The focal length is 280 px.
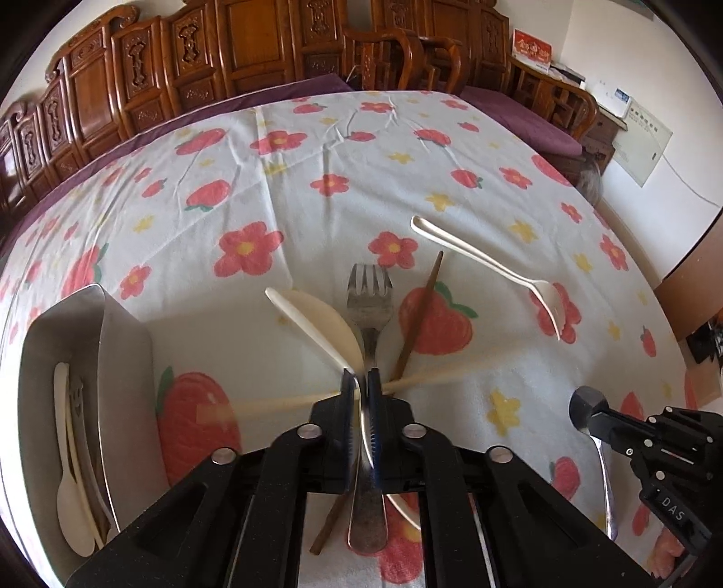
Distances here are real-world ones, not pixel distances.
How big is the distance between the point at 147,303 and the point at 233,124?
31.2 centimetres

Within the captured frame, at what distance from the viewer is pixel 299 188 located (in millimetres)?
231

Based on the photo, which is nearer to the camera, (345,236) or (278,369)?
(278,369)

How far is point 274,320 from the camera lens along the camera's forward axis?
0.542 ft

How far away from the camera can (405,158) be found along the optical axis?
265 mm

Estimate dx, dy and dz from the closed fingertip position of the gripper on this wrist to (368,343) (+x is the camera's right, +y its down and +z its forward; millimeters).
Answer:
(4, -15, 27)

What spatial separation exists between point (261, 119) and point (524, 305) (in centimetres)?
40.9

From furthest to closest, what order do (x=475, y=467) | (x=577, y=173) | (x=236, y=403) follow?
(x=577, y=173) > (x=236, y=403) > (x=475, y=467)

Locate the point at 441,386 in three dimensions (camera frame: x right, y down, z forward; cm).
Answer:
(4.5, 4.4, 14.9)

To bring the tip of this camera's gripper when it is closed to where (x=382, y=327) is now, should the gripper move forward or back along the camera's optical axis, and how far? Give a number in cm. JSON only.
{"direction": "forward", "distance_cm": 3.4}

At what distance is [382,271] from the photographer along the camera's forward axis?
0.591 ft

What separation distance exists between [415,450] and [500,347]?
11.7cm

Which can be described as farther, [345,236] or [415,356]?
[345,236]

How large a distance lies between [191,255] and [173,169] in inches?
7.15

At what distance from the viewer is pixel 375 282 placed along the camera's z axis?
0.173 meters

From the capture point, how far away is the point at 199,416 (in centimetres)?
13.2

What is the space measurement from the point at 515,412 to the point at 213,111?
3.313 ft

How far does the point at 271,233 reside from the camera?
202 mm

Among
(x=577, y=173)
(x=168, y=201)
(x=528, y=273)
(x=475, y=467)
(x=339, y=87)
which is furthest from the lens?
(x=577, y=173)

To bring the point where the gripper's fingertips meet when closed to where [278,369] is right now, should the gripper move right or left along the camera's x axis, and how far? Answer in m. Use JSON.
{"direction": "left", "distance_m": 0.047}

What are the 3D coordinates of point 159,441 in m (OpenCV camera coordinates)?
(-0.121, 0.080, 0.120)

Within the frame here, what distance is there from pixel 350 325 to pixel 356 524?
111 mm

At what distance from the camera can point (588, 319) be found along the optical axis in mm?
176

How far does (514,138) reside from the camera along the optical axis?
344 millimetres

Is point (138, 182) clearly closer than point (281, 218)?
No

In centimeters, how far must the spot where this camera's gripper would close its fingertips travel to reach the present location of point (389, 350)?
3.4

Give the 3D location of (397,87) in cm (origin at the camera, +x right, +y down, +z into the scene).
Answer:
(8.8, -53.1, 50.9)
